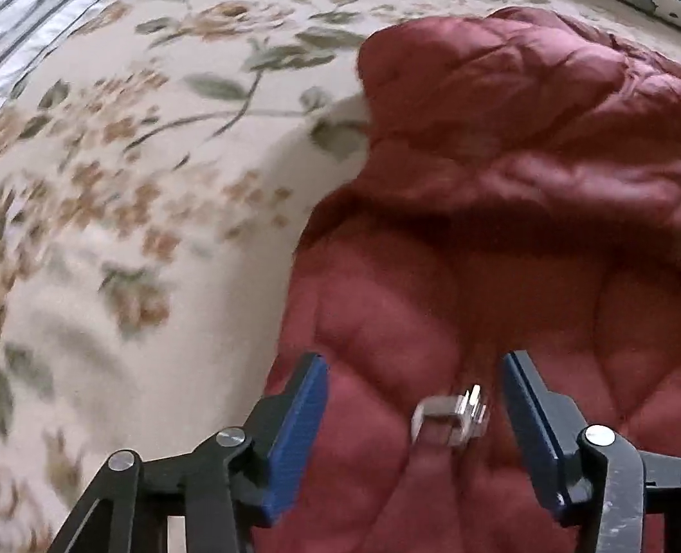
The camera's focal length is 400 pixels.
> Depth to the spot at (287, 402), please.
9 cm
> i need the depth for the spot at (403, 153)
22 cm
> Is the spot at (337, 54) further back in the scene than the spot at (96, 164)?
yes
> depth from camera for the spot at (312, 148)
31 cm
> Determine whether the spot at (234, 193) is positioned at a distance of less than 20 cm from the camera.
no
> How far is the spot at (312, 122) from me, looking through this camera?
33 cm
